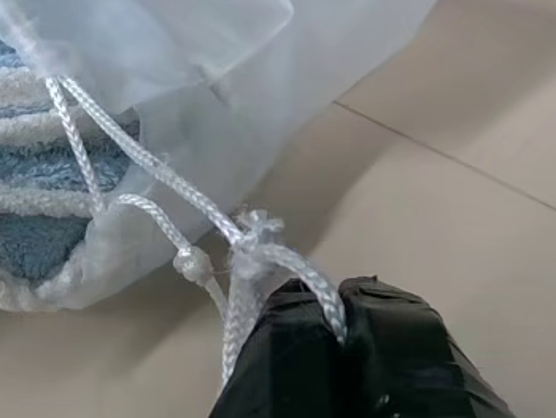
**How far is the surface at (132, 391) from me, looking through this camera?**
It's roughly 14.6 cm from the lens.

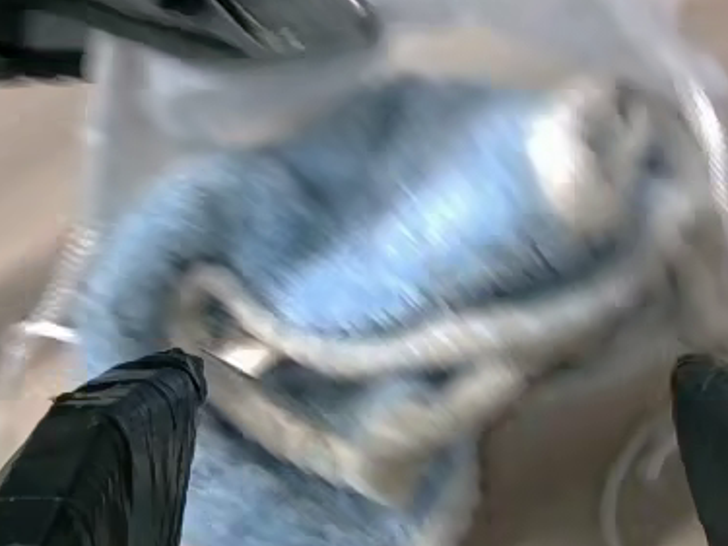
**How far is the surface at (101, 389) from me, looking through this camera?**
It's roughly 8.6 cm from the lens.

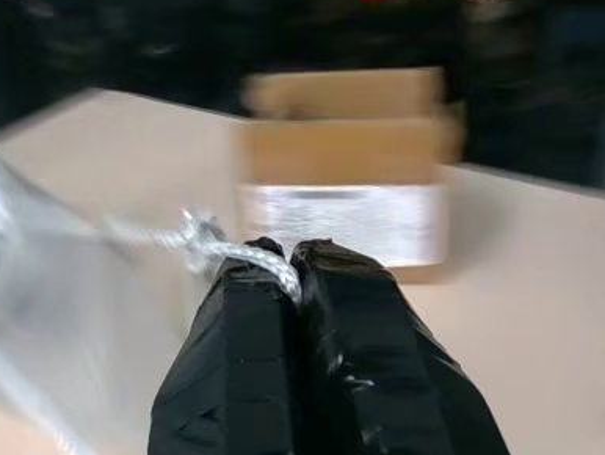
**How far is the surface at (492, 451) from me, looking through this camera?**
It's roughly 6.4 cm from the lens.

